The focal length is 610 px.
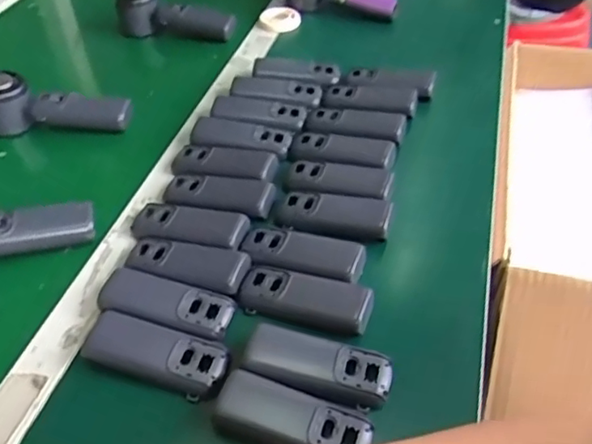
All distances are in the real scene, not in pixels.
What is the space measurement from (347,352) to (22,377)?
0.791 feet

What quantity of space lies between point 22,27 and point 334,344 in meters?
0.780

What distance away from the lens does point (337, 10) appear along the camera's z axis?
2.855 ft

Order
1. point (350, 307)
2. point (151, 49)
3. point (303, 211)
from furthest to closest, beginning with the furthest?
1. point (151, 49)
2. point (303, 211)
3. point (350, 307)

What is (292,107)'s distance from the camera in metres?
0.670

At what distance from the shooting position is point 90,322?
48.3 cm

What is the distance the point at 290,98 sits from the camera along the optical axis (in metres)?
0.678

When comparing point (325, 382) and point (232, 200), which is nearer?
point (325, 382)

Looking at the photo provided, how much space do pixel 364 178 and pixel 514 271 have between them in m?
0.157

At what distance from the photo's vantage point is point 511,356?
0.539m

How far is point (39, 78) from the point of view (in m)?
1.022

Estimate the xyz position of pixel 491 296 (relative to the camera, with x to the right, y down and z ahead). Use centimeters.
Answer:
(17.9, 6.8, 55.8)

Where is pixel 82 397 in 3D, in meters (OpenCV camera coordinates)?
(-0.155, 0.127, 0.442)

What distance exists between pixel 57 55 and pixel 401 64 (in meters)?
0.648

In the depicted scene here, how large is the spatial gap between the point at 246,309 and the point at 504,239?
559 millimetres

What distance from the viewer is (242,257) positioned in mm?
511

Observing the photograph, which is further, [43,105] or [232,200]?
[43,105]

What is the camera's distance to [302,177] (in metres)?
0.589

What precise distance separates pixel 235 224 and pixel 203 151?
112 mm

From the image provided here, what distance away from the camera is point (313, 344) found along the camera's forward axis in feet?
1.478

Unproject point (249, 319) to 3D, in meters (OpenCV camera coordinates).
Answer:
(-0.037, 0.076, 0.476)

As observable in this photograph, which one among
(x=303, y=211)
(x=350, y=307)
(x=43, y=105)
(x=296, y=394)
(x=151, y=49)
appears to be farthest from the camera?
(x=151, y=49)

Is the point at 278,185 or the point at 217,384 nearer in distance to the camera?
the point at 217,384
